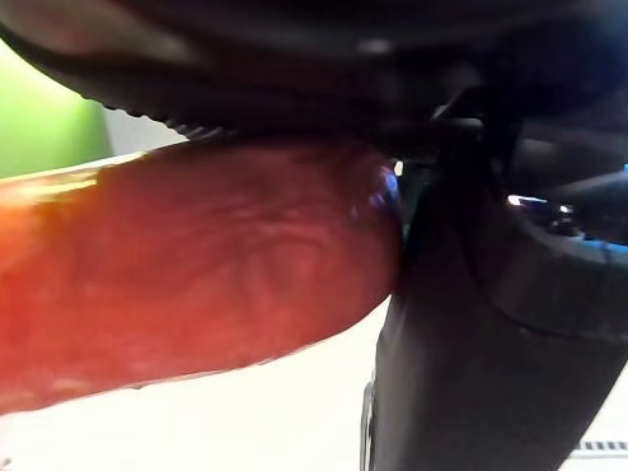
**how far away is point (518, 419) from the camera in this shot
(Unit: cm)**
5.4 cm

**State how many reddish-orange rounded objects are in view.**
There is one reddish-orange rounded object.

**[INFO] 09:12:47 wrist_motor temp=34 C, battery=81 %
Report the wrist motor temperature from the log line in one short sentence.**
The wrist motor temperature is 34 C.

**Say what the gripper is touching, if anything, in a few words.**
a rounded, shiny reddish-orange object

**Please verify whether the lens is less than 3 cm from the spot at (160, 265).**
No

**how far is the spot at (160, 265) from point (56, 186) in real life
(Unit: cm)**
2.3 cm

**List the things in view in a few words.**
reddish-orange rounded object, black gripper parts, white surface, green area

